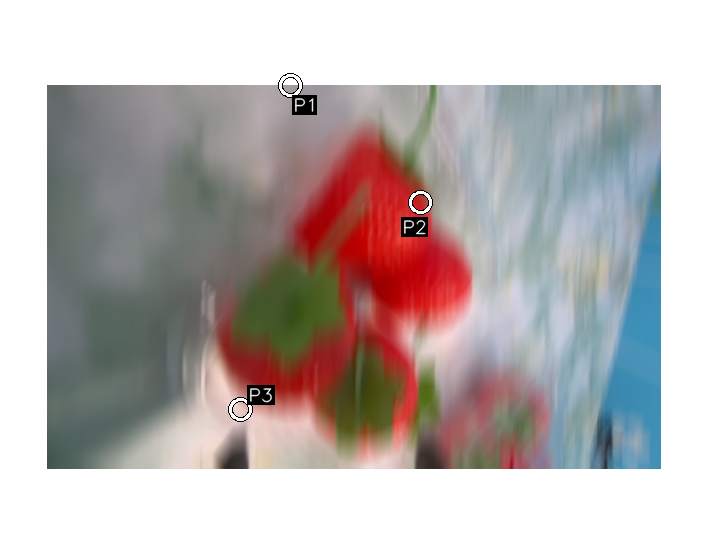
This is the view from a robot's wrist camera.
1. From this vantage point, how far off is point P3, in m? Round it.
0.12
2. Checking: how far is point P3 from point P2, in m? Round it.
0.09
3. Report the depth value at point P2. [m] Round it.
0.11
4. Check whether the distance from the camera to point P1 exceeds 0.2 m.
No
